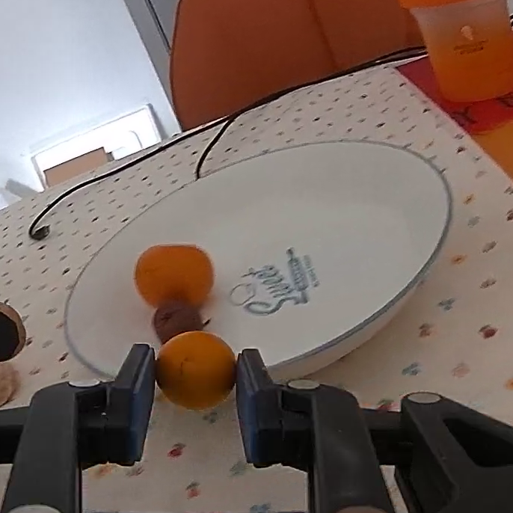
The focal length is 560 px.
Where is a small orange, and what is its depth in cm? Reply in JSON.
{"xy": [194, 368], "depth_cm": 13.1}
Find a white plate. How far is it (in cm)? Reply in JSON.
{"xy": [318, 240], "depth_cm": 31.7}
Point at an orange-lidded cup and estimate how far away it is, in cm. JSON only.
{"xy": [455, 0], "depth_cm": 37.0}
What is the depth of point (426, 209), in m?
0.253
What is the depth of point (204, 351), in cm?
13.3
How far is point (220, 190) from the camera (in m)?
0.370
